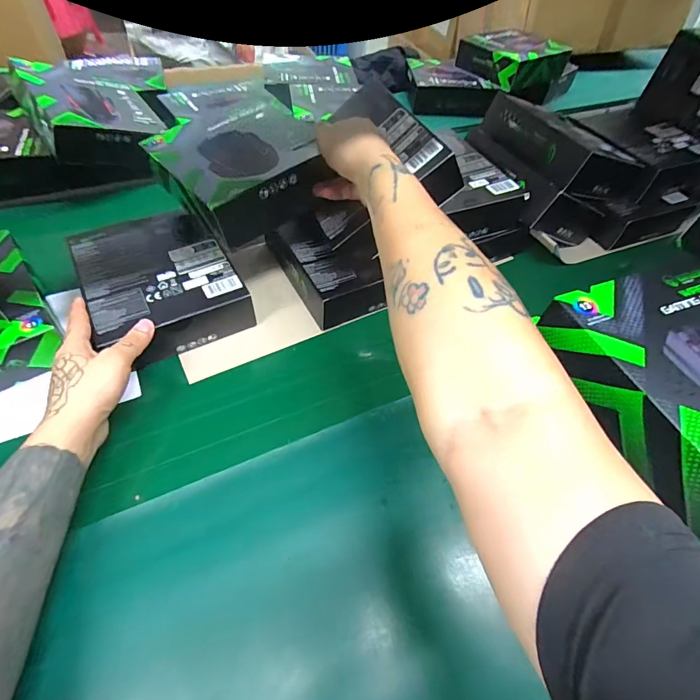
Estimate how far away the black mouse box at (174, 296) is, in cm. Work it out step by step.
Edge pixels: (92, 339), (252, 300)
Physical size ≈ 19.4 cm
Size in pixels = sqrt((252 - 92)^2 + (339 - 300)^2) = 165 px
Focal length ≈ 400 px
Distance from the camera = focal length * physical size / size in pixels = 400 * 19.4 / 165 = 47.0 cm
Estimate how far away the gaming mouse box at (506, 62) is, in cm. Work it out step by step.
Edge pixels: (460, 41), (561, 77)
Physical size ≈ 22.6 cm
Size in pixels = sqrt((561 - 460)^2 + (77 - 41)^2) = 107 px
Distance from the camera = focal length * physical size / size in pixels = 400 * 22.6 / 107 = 84.5 cm
